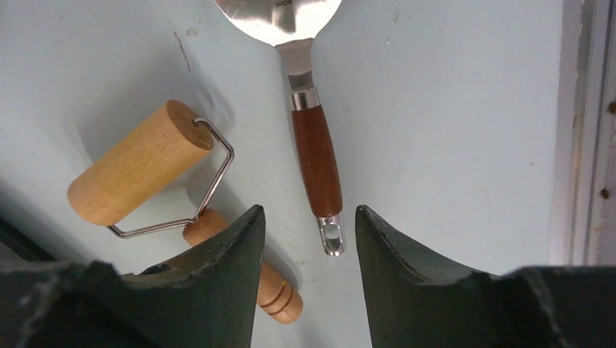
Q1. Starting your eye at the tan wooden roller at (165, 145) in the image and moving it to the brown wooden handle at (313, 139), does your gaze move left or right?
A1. right

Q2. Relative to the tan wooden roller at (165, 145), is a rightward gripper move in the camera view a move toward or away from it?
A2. away from

